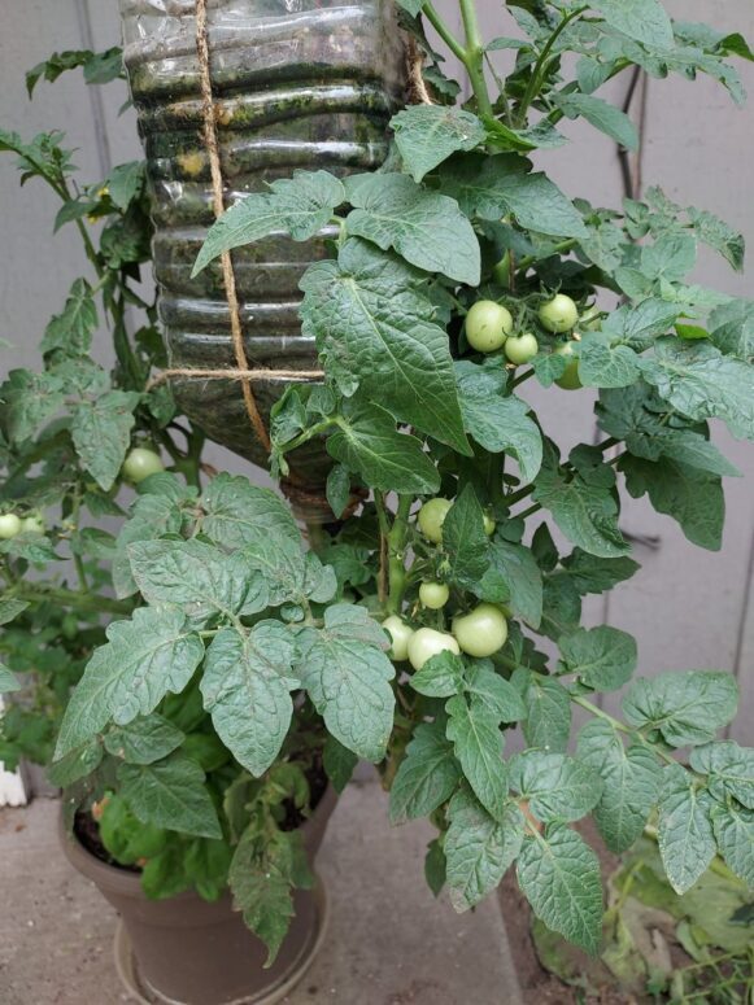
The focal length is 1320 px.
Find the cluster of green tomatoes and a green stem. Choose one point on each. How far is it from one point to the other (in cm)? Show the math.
Cluster of green tomatoes: at (435, 598), depth ≈ 78.3 cm
Green stem: at (543, 66), depth ≈ 79.4 cm
Offset across the image ≈ 32.5 cm
Depth offset = 79.4 - 78.3 = 1.1 cm
Straight-line distance = sqrt(offset across the image^2 + depth offset^2) = sqrt(32.5^2 + 1.1^2) = 32.5 cm
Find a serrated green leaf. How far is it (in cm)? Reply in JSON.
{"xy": [384, 337], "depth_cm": 67.7}
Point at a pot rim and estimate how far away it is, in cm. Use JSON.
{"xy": [133, 878], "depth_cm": 101.7}
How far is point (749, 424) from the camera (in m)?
0.709
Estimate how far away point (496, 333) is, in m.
0.767
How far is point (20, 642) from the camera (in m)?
1.027
